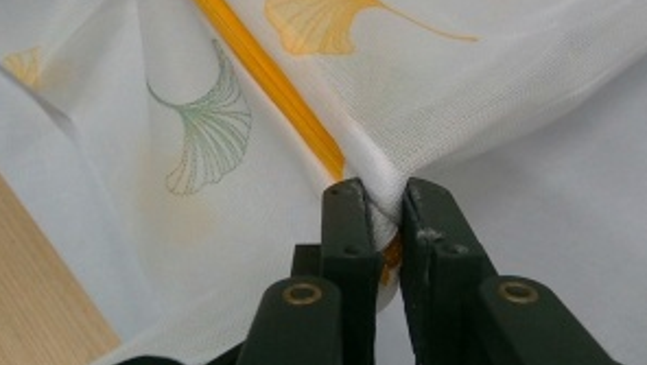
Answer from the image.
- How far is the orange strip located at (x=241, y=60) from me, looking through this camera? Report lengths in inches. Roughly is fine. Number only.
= 6
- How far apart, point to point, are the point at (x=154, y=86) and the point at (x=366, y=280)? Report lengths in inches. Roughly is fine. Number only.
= 6
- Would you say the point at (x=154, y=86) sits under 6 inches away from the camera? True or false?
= False.
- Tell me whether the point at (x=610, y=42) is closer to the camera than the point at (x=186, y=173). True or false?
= True.
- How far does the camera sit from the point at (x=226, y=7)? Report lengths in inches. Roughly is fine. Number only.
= 7
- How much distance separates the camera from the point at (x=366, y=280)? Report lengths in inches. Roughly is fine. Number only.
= 3
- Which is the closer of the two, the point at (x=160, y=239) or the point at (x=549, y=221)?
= point at (x=549, y=221)
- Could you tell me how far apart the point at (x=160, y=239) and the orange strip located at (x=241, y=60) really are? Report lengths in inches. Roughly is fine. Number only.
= 3
